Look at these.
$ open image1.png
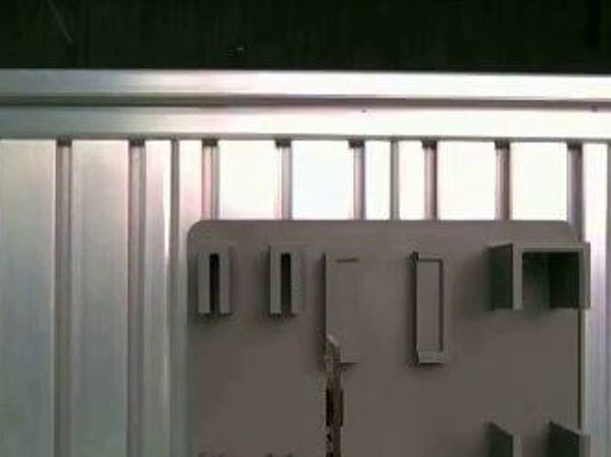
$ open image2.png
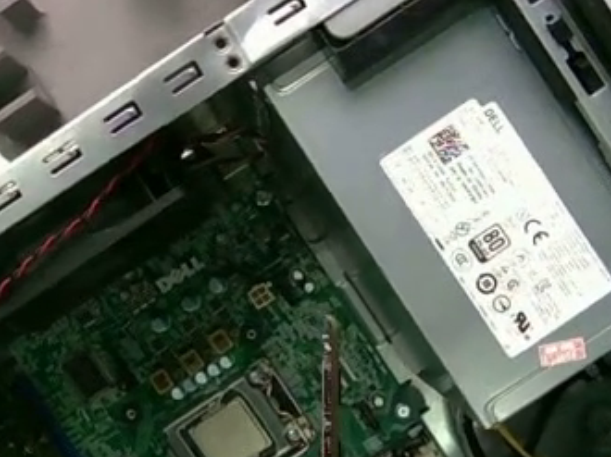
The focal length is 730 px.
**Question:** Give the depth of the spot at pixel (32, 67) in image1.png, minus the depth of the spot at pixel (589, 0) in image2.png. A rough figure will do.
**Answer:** 984 millimetres.

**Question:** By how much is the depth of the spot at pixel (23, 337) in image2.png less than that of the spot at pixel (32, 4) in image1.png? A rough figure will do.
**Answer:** 848 millimetres.

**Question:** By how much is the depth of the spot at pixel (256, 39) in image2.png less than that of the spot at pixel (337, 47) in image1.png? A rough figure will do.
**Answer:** 1000 millimetres.

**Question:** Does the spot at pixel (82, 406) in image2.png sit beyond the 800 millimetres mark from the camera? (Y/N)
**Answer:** N.

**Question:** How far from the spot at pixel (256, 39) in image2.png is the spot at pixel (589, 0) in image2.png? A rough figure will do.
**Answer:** 102 millimetres.

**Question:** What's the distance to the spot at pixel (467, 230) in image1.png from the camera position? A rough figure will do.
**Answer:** 393 millimetres.

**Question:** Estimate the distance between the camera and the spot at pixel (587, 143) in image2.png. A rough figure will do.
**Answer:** 241 millimetres.

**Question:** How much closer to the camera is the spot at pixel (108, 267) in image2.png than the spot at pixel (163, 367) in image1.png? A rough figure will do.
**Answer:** 82 millimetres.

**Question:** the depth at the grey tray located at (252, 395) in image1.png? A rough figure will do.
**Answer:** 382 millimetres.

